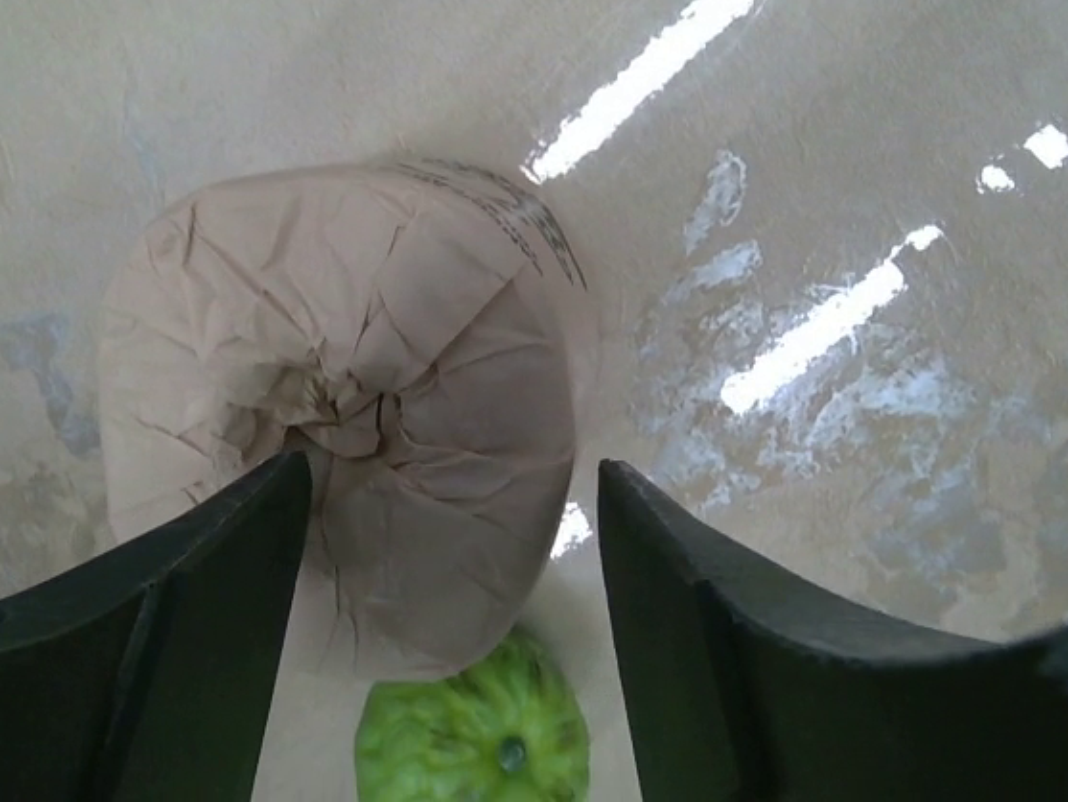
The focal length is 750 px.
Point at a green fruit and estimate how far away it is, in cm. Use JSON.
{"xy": [493, 733], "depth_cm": 21.4}
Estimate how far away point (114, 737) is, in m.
0.071
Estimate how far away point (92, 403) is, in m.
0.271
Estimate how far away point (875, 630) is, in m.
0.068
